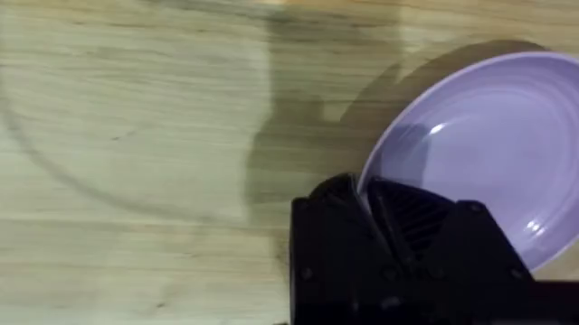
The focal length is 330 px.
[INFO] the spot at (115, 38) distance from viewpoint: 0.165 meters
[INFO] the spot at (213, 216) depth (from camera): 0.215 meters
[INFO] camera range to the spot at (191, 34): 0.168 meters
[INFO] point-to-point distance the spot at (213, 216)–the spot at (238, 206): 0.018 meters
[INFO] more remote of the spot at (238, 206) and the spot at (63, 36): The spot at (238, 206)
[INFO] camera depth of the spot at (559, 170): 0.217 meters
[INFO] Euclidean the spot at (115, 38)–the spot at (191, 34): 0.037 meters
